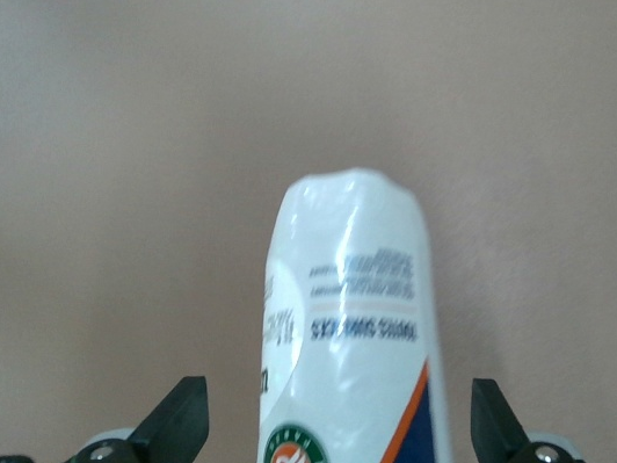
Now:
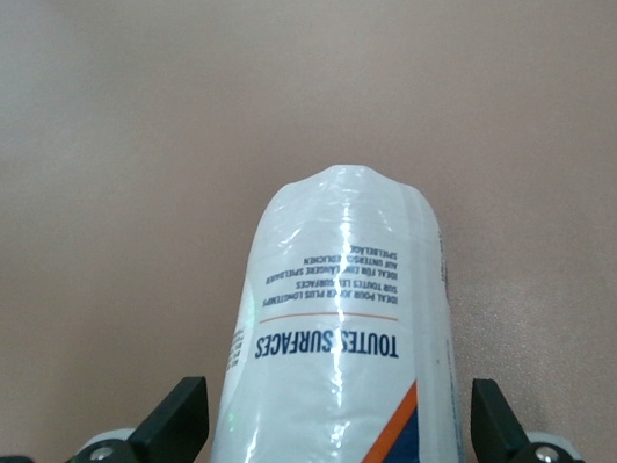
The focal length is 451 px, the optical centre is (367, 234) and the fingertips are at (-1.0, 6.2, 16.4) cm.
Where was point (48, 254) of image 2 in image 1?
[43, 237]
